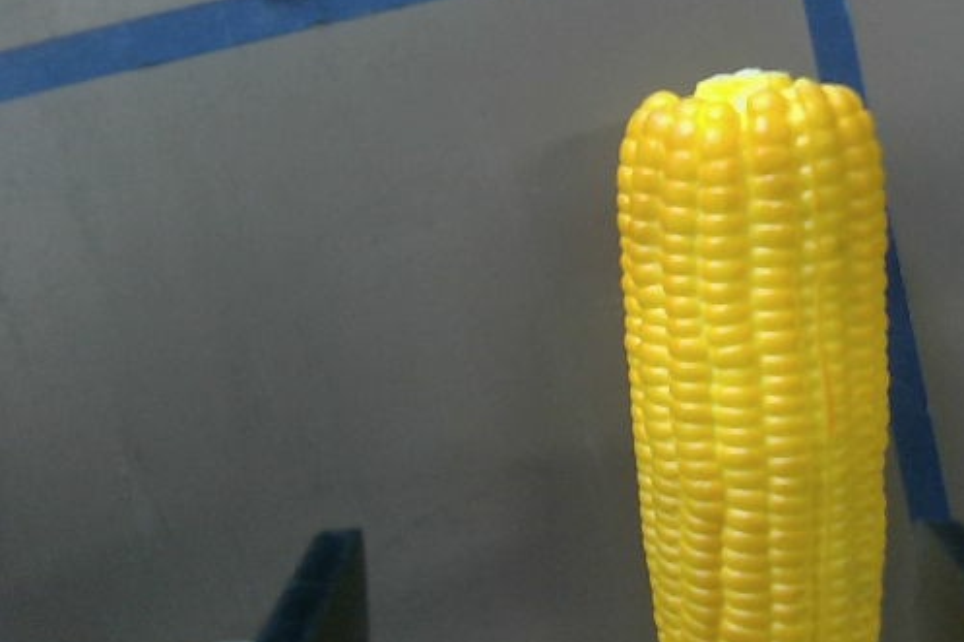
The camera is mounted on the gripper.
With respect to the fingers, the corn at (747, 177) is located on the right.
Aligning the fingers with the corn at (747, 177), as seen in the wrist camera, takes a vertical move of 2.6 inches up.
